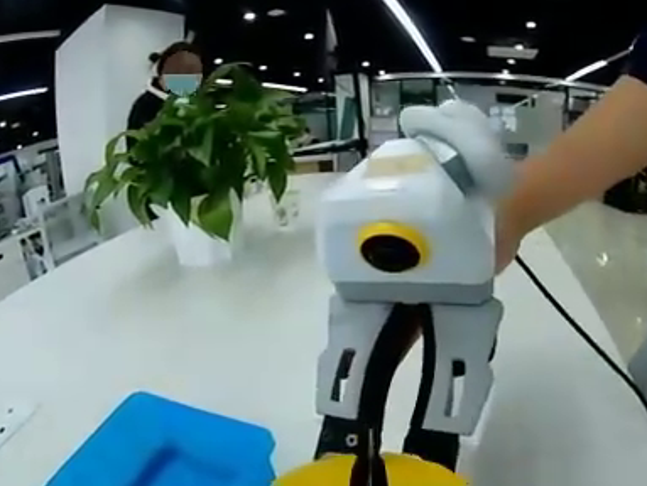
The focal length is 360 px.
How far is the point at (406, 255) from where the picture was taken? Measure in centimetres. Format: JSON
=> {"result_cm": 13.0}
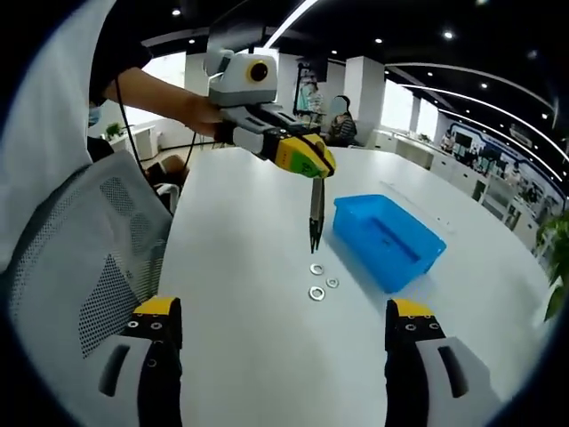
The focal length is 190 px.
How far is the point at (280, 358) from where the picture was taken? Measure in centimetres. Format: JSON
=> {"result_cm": 13.5}
